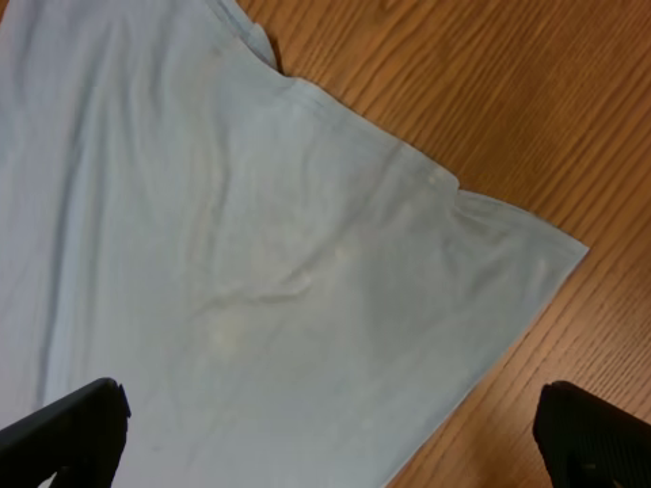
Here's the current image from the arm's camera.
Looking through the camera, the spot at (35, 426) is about 7 cm away.
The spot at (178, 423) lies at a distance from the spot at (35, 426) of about 33 cm.
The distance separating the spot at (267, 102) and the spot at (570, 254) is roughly 24 cm.
